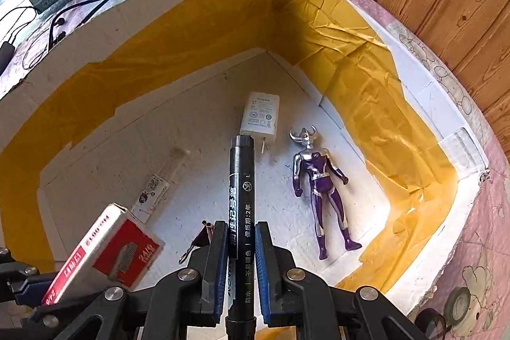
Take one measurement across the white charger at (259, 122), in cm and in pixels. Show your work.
True size ≈ 2.9 cm
Endpoints: (242, 119), (276, 125)
Size in the image = √((276 - 242)² + (125 - 119)²) = 35 px
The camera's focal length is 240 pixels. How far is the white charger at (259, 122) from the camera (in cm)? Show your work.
Depth = focal length × true size / size in the image = 240 × 2.9 / 35 = 19.9 cm
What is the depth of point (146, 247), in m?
0.110
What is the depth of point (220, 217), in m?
0.195
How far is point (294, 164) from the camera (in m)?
0.202
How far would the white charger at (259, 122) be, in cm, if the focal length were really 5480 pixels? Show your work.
Depth = focal length × true size / size in the image = 5480 × 2.9 / 35 = 454.1 cm
